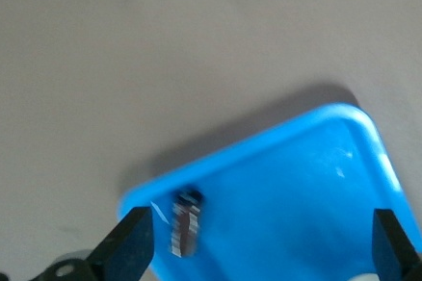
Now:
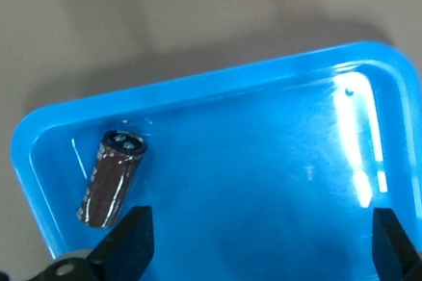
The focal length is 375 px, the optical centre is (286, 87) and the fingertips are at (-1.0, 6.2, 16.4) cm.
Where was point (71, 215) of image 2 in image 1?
[166, 251]
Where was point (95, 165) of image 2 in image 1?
[175, 218]
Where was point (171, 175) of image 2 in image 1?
[224, 212]
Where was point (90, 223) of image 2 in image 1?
[182, 255]
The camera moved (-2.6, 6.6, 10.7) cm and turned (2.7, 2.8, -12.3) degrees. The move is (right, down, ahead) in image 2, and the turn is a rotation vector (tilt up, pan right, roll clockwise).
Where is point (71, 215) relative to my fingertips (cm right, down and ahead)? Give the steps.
In image 1: (166, 251)
Lens distortion: small
Corrected for the turn = (166, 251) rotated by (-2.7, -2.8, 12.3) degrees = (107, 243)
Shift in x = 107 - 71 = 36 px
Pixels from centre = 107 - 286 = -179 px
Depth = (focal length * move right - pixels from centre * move ahead) / shift = (375 * (-2.6) - (-179) * 10.7) / 36 = (-975 - (-1915.3)) / 36 = 940.3 / 36 = 26.1 cm
Right of the camera ~ -15.1 cm
Down from the camera ~ 9.0 cm
Offset = (right, down, depth) - fingertips = (-15.1, 9.0, 26.1) - (-1.0, 6.2, 16.4) = (-14.1, 2.8, 9.7) cm
Between the fingers? no
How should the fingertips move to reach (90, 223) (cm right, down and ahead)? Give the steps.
In image 1: (182, 255)
Lens distortion: small, but the parallax is too slight for a reliable depth
Estimated depth ~ 24.7 cm
Right of the camera ~ -13.1 cm
Down from the camera ~ 9.1 cm
Offset = (right, down, depth) - fingertips = (-13.1, 9.1, 24.7) - (-1.0, 6.2, 16.4) = (-12.1, 2.9, 8.3) cm
Between the fingers? no
